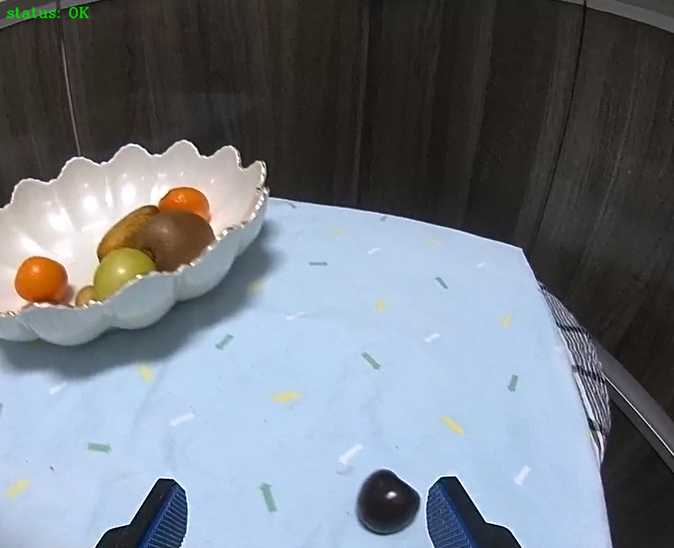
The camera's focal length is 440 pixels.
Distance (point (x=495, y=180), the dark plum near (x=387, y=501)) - 401 millimetres.
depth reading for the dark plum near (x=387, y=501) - 170 millimetres.
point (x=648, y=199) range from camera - 302 millimetres.
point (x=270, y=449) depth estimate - 212 millimetres.
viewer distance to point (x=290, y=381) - 254 millimetres.
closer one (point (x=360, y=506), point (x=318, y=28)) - Point (x=360, y=506).
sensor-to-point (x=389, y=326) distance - 302 millimetres.
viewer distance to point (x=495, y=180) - 473 millimetres.
